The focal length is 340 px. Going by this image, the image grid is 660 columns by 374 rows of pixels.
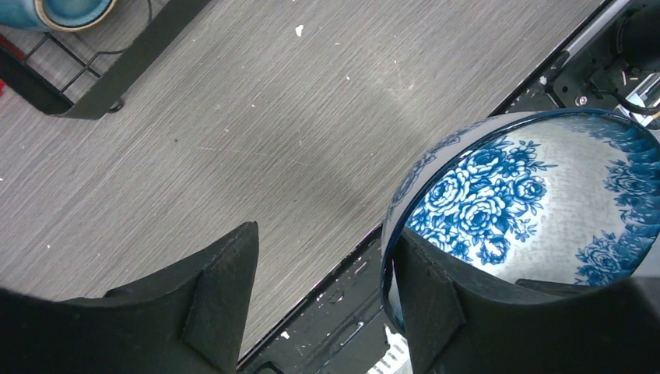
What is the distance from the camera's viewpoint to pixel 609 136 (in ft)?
0.403

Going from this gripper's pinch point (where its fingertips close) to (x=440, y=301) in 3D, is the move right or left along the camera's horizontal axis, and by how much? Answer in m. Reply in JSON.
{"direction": "right", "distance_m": 0.030}

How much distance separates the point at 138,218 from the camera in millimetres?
325

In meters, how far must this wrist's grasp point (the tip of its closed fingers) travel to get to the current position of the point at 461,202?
0.075

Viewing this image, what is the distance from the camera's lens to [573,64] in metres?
0.339

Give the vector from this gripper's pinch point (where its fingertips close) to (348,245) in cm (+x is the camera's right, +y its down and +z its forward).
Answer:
(2.2, 4.0, 20.1)

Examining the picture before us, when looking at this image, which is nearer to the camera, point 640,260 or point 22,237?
point 640,260

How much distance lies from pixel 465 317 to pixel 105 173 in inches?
13.66

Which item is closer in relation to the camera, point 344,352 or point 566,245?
point 566,245

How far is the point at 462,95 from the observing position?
1.118ft

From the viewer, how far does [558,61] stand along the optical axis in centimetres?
34.3

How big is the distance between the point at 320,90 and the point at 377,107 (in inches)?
2.30

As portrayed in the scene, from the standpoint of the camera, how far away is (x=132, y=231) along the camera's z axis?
326mm

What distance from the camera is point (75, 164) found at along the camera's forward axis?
31.1 centimetres

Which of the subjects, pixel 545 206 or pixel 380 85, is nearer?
pixel 545 206

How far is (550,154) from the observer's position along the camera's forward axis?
0.150 metres

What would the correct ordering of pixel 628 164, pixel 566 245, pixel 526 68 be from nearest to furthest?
pixel 628 164 < pixel 566 245 < pixel 526 68

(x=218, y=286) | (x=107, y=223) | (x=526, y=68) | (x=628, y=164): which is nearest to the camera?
(x=218, y=286)

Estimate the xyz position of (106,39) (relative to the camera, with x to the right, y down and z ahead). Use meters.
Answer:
(-0.200, -0.134, 0.298)

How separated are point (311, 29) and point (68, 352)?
322 millimetres

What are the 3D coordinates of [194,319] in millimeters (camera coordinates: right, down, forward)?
(-31, 30, 77)

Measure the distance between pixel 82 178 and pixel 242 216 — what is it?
15.2cm

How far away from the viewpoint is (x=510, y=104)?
1.143 ft

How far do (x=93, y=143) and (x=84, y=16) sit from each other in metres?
0.116

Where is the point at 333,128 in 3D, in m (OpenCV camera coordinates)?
(0.004, -0.059, 0.332)

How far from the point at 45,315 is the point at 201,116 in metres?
0.302

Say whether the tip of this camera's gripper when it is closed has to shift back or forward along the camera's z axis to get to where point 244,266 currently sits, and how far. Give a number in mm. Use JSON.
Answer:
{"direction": "back", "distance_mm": 28}
